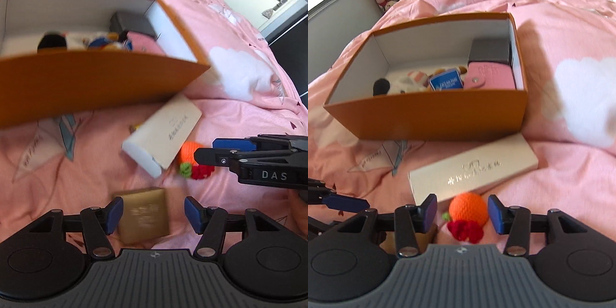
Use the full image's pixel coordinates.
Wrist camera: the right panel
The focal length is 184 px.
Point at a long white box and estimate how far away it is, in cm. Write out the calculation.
Location: (473, 168)
Opposite edges: (412, 192), (532, 149)
Apparent size = sqrt((532 - 412)**2 + (192 - 149)**2) = 127 px
Physical size ~ 15.5 cm
Distance = focal length * physical size / apparent size = 184 * 15.5 / 127 = 22.5 cm
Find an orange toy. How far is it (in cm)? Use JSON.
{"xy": [469, 208], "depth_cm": 18.0}
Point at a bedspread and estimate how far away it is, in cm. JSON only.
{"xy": [576, 186], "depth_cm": 14.4}
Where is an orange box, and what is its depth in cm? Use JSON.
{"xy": [427, 117], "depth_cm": 23.4}
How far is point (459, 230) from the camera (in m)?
0.174
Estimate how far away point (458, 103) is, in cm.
20.3
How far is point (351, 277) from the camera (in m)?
0.039
